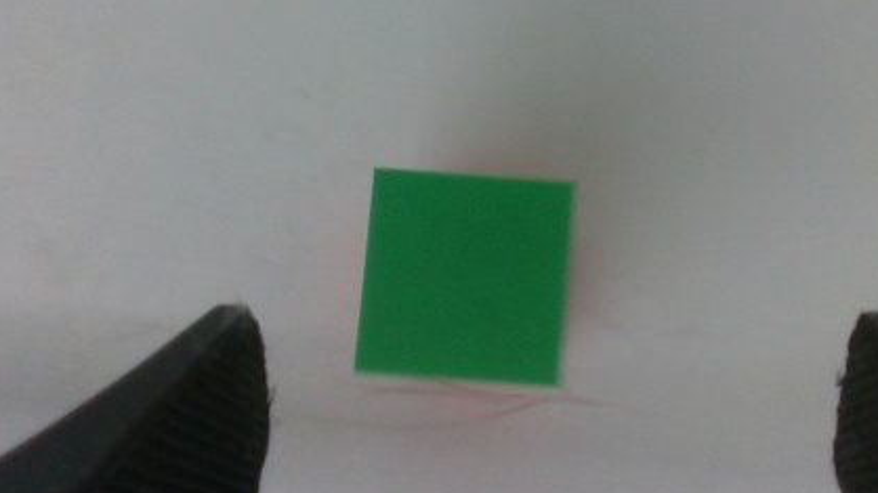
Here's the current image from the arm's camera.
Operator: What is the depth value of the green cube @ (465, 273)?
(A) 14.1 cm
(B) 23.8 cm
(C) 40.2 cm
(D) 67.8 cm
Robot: (B) 23.8 cm
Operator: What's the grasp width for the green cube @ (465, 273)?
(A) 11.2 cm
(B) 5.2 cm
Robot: (B) 5.2 cm
